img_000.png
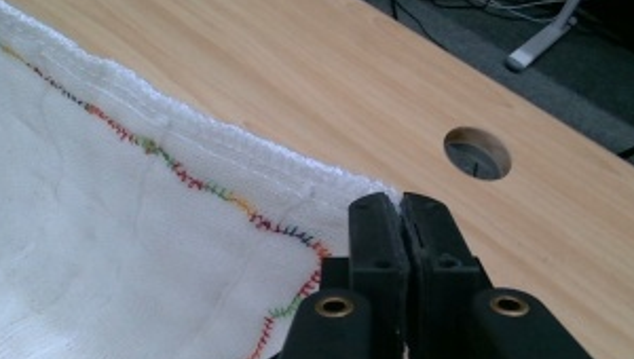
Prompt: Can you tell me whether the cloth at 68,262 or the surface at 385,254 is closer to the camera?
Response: surface at 385,254

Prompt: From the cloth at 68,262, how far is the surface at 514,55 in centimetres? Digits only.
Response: 163.2

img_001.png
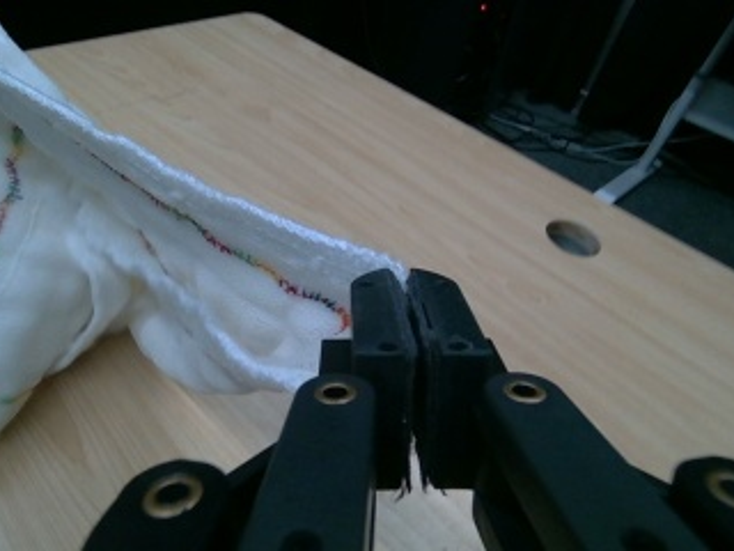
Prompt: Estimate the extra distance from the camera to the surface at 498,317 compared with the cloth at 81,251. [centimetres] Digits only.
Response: 14.9

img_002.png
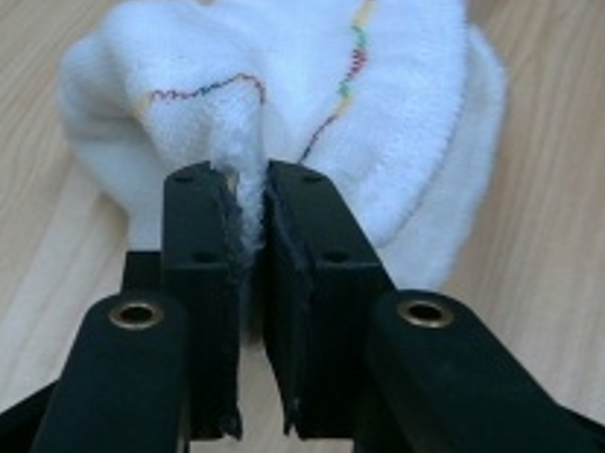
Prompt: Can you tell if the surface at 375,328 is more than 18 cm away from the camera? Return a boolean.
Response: False

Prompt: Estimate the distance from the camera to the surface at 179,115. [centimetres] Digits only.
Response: 13.0

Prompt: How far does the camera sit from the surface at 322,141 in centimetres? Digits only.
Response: 15.0

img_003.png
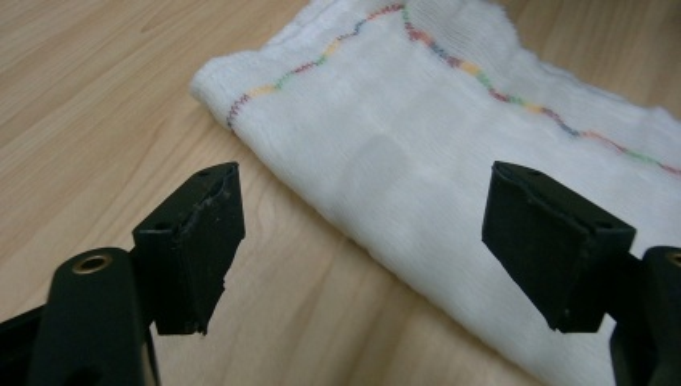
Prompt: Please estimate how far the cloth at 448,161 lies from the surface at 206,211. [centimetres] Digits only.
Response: 10.6

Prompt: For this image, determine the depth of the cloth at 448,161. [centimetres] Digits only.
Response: 14.9

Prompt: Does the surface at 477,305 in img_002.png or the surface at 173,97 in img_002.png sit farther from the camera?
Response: surface at 477,305 in img_002.png

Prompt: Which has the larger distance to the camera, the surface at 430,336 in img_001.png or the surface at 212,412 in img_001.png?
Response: surface at 212,412 in img_001.png

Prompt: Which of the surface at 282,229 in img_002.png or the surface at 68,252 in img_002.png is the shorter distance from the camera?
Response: surface at 282,229 in img_002.png

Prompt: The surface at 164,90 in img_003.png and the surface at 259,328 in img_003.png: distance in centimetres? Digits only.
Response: 13.4

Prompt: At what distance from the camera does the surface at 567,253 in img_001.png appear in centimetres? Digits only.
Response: 43.1

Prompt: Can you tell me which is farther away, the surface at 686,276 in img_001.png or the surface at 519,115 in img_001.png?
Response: surface at 519,115 in img_001.png

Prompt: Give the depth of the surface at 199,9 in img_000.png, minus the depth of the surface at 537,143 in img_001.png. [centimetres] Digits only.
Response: -159.5

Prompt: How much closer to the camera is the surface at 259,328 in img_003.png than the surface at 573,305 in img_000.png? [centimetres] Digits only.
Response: 11.8

